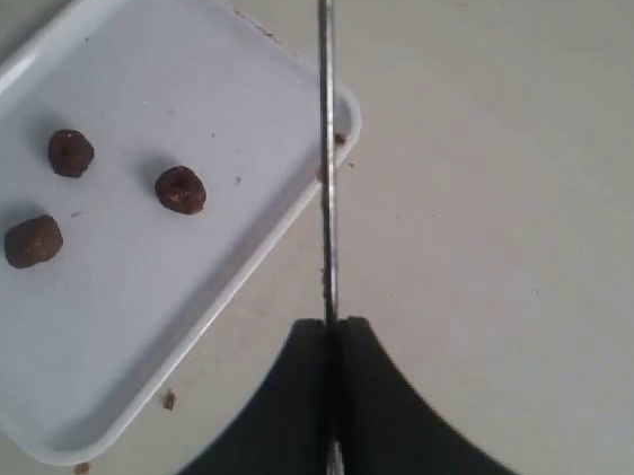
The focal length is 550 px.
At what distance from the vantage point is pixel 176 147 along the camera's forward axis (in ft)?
1.084

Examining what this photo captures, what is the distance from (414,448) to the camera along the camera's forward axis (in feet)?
0.236

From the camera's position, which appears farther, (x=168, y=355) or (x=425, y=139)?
(x=425, y=139)

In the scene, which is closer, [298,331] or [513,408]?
[298,331]

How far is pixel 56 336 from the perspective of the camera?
0.302 metres

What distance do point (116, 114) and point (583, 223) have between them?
11.31 inches

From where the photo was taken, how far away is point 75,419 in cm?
29.3

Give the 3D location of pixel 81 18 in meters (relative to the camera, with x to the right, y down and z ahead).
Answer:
(-0.146, -0.136, 0.343)

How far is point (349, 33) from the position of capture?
0.357m

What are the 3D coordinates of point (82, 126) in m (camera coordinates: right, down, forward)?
(-0.139, -0.066, 0.330)

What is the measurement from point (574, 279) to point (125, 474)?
266 mm

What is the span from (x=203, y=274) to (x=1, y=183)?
127 mm

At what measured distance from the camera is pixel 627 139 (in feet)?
1.145

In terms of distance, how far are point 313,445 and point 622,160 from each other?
340 mm

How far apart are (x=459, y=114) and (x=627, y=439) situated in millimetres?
205

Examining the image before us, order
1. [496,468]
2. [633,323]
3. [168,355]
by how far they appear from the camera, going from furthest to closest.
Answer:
[633,323] > [168,355] > [496,468]

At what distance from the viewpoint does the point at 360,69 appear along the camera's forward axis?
35.1 cm

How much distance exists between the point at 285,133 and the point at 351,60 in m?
0.067

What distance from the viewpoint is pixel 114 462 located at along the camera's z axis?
291 mm

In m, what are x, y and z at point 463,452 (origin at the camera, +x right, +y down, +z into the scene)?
(0.018, 0.027, 0.071)

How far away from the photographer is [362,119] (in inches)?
13.50

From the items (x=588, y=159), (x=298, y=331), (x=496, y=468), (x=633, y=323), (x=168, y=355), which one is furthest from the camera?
(x=588, y=159)
